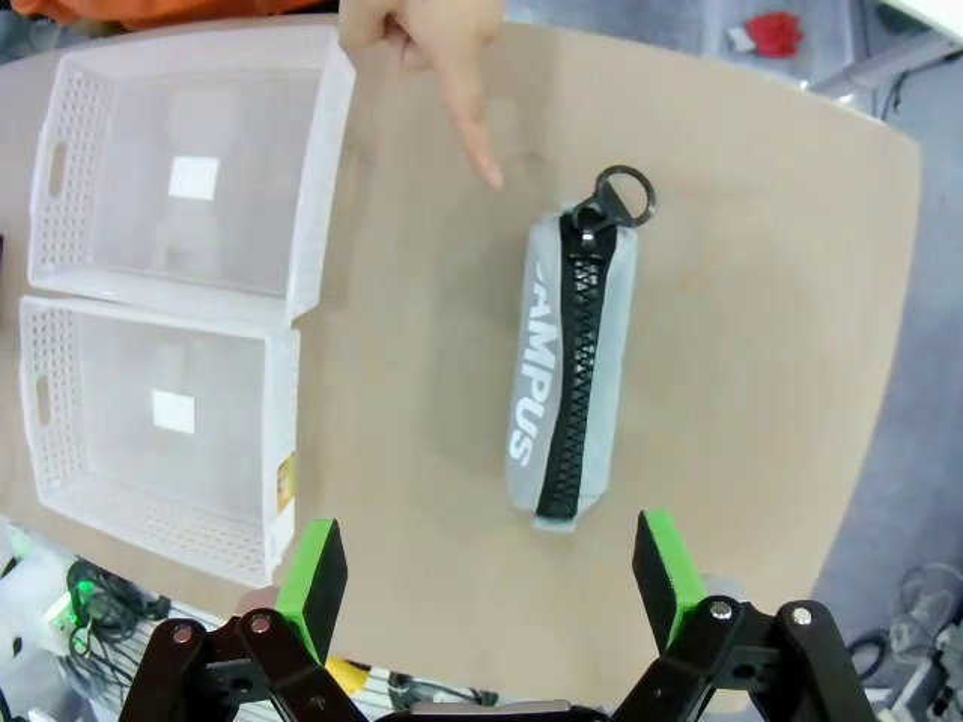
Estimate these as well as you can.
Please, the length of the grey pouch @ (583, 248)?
23 cm
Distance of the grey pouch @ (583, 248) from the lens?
31 cm
